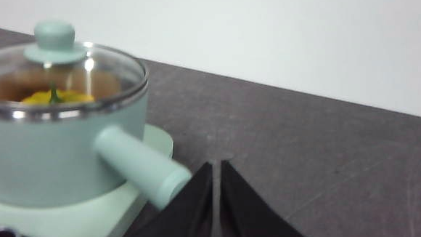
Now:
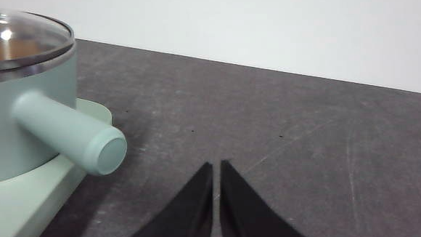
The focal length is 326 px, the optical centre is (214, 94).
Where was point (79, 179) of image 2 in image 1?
[143, 205]
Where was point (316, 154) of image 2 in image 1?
[374, 195]
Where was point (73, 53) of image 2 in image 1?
[146, 90]
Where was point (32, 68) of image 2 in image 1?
[112, 106]
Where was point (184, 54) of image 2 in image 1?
[238, 77]
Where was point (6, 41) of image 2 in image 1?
[88, 71]
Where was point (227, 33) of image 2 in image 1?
[282, 59]
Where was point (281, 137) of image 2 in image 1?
[336, 172]
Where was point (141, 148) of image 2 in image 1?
hidden
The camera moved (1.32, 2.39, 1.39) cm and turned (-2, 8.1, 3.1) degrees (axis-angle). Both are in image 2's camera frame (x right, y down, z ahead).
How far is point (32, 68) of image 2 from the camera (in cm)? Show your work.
Same point in image 1: (112, 106)
Lens distortion: small
Corrected for the turn = (112, 106) rotated by (2, -8.1, -3.1) degrees = (59, 102)
Parallax in y = 102 - 68 = 34 px
Pixels from centre = 102 - 94 = 8 px
Depth = (focal length * move down - pixels from centre * move ahead) / parallax = (326 * 2.39 - 8 * 1.39) / 34 = (779.14 - 11.12) / 34 = 768.02 / 34 = 22.6 cm
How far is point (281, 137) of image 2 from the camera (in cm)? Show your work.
Same point in image 1: (336, 172)
Lens distortion: small
Corrected for the turn = (336, 172) rotated by (2, -8.1, -3.1) degrees = (289, 152)
Parallax in y = 152 - 137 = 15 px
Pixels from centre = 152 - 94 = 58 px
Depth = (focal length * move down - pixels from centre * move ahead) / parallax = (326 * 2.39 - 58 * 1.39) / 15 = (779.14 - 80.62) / 15 = 698.52 / 15 = 46.6 cm
